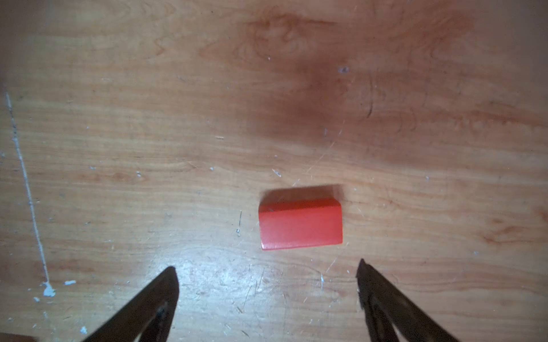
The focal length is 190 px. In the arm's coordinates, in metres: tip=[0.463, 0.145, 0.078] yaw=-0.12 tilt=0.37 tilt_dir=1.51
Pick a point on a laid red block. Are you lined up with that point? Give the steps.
Laid red block: pixel (305, 223)
Going straight down, the gripper lands at: (271, 233)
Gap right in the image ≈ 0.024 m
Gap up in the image ≈ 0.007 m
Image right, in the arm's axes = (cos(yaw), sin(yaw)) = (cos(-0.12), sin(-0.12)) = (0.993, -0.120)
Image up, in the arm's axes = (-sin(yaw), cos(yaw)) = (0.120, 0.993)
Move = gap right · image right + gap up · image up = 0.024 · (0.993, -0.120) + 0.007 · (0.120, 0.993) = (0.025, 0.004) m
Goal = tip + move = (0.463, 0.145) + (0.025, 0.004) = (0.488, 0.149) m
Length of the move = √(0.025² + 0.004²) = 0.025 m
Lined up (within 0.02 m)? 0.025 ≥ 0.02, so no
